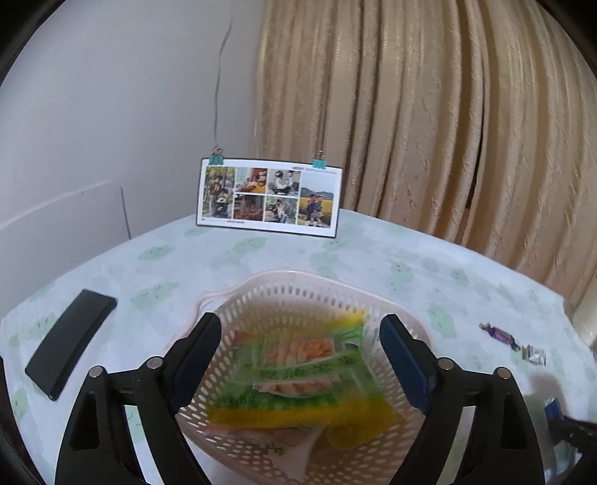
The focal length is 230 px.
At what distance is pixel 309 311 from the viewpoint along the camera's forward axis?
0.668ft

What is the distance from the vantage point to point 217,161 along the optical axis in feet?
1.380

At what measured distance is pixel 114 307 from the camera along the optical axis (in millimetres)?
212

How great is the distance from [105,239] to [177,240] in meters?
0.541

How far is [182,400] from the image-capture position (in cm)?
6.2

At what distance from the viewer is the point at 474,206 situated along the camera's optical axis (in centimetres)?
70.6

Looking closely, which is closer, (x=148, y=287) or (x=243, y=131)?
(x=148, y=287)

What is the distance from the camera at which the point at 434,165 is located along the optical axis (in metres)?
0.737

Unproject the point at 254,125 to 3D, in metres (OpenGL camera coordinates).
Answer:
(-0.233, 0.662, -1.048)

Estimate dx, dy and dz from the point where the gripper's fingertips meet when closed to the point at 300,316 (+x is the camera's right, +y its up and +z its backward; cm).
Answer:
(0.2, -2.3, -7.1)

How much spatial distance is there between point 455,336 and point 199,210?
50.2 cm

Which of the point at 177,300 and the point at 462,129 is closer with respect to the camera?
the point at 177,300

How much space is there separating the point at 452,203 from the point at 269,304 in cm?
83.8

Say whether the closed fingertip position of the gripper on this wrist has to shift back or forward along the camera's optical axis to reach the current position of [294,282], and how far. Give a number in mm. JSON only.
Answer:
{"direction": "forward", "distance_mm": 76}

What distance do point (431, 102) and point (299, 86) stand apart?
0.595m

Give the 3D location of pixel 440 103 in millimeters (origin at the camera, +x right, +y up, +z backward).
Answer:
(556, 590, -632)

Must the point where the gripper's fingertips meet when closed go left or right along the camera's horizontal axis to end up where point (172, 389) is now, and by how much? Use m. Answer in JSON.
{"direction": "left", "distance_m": 0.043}

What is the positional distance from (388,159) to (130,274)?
872 millimetres

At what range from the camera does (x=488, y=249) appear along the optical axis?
0.656 m

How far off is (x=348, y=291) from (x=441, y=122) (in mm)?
869

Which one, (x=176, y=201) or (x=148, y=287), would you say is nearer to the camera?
(x=148, y=287)

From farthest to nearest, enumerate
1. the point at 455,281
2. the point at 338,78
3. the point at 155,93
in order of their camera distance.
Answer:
1. the point at 338,78
2. the point at 155,93
3. the point at 455,281

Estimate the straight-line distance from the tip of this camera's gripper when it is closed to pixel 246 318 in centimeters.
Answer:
7.3

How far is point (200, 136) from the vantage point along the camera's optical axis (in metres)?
0.848

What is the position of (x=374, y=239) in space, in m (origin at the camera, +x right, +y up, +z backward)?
(0.161, 0.029, -0.471)

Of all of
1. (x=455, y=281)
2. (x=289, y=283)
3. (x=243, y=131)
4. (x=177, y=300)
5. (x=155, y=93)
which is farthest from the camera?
(x=243, y=131)

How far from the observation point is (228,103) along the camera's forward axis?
88.4 centimetres
